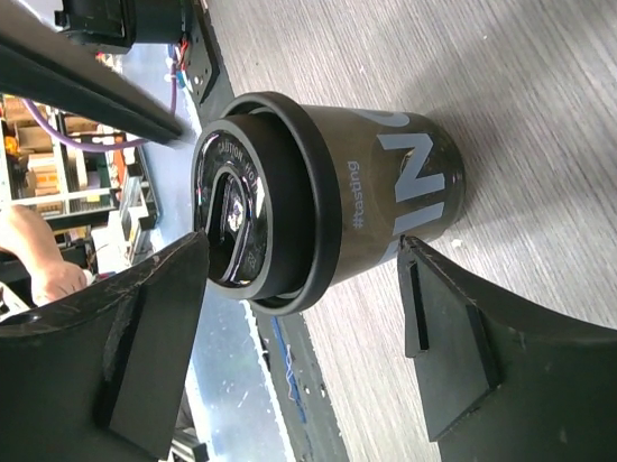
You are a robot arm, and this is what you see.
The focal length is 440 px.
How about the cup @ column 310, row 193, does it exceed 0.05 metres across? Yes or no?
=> yes
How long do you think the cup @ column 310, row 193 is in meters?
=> 0.114
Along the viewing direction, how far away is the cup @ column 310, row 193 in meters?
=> 0.148
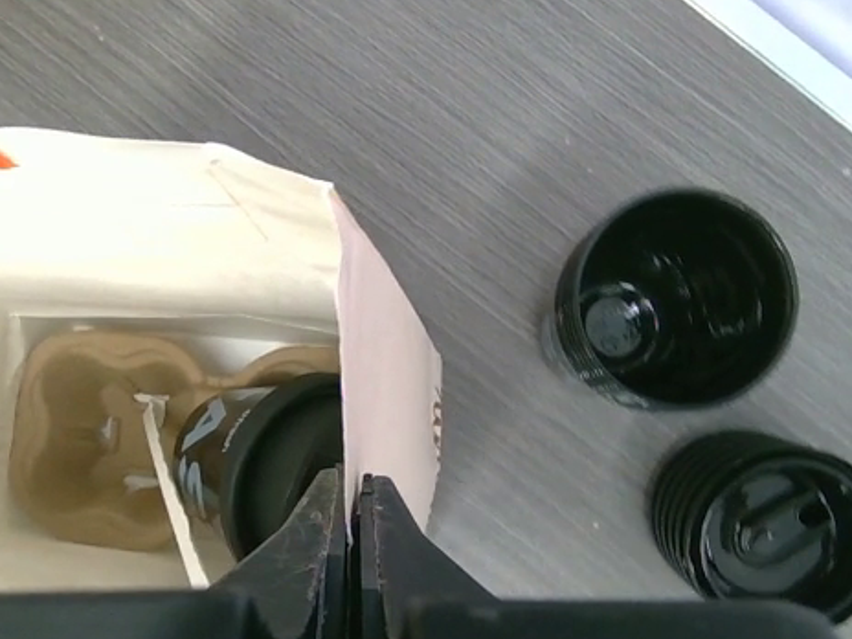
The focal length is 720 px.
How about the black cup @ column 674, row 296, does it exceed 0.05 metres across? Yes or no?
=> yes
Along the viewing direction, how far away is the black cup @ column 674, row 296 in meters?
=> 0.346
